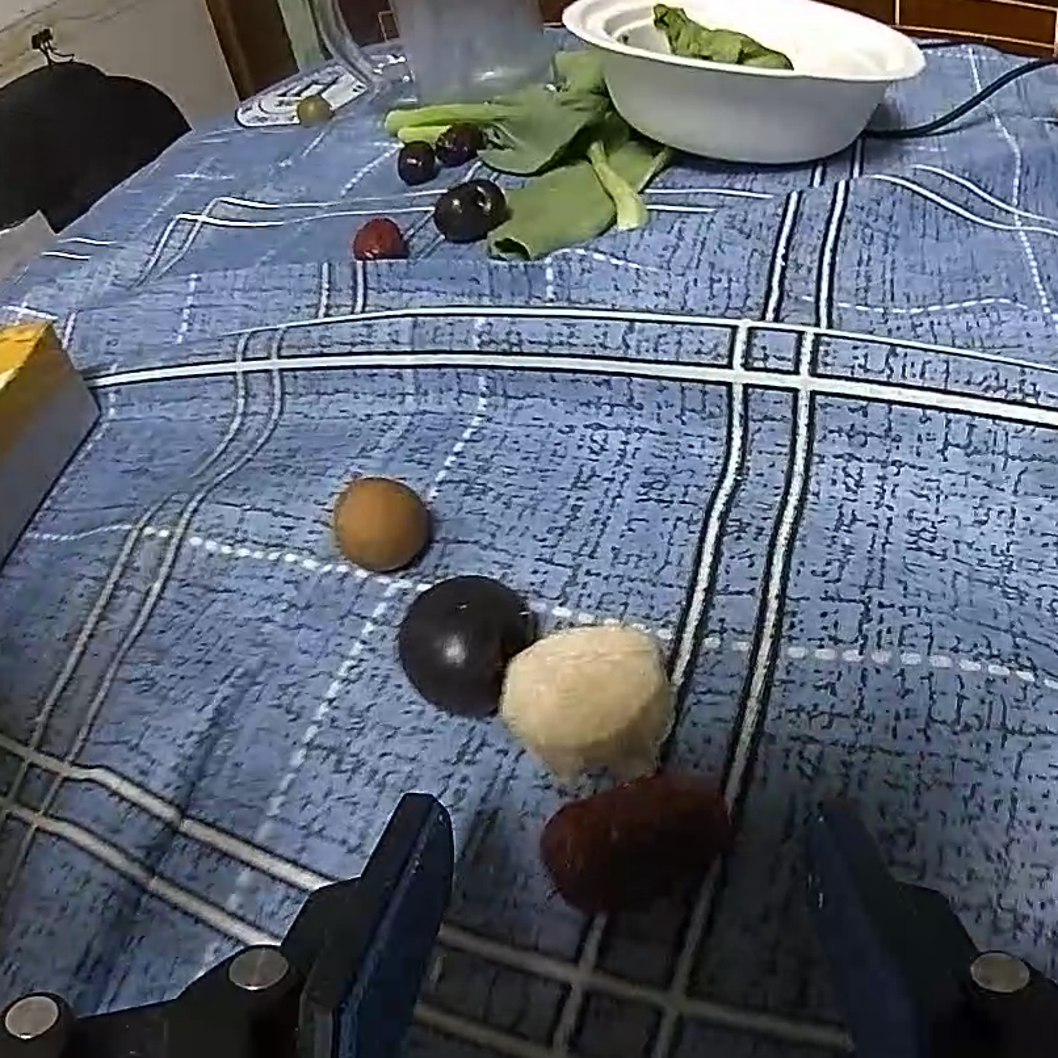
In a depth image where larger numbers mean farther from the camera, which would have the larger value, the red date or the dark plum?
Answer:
The red date.
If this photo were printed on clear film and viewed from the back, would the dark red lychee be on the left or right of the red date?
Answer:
Left.
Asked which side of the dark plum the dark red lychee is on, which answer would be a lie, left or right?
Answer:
Left.
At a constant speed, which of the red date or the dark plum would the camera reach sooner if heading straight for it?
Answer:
The dark plum.
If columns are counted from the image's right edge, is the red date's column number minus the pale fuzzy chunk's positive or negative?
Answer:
Positive.
